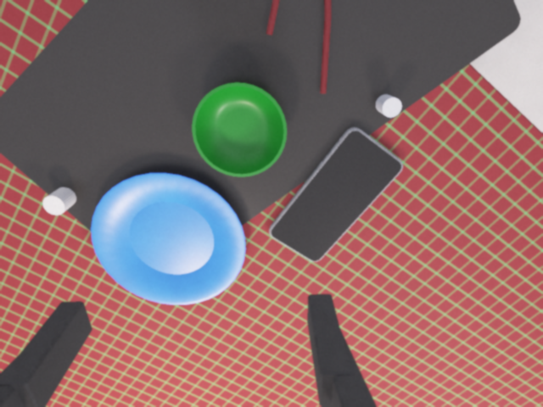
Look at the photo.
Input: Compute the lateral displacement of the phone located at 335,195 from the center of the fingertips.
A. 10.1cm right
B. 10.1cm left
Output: A. 10.1cm right
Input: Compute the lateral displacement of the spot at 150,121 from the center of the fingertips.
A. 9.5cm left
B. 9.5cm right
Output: A. 9.5cm left
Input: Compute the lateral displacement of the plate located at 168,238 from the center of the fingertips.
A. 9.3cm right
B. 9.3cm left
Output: B. 9.3cm left
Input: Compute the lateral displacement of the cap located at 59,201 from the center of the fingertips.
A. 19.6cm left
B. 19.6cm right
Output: A. 19.6cm left
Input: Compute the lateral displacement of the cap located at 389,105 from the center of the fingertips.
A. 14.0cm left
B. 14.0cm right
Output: B. 14.0cm right
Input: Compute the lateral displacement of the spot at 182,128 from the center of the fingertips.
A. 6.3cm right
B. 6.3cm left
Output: B. 6.3cm left
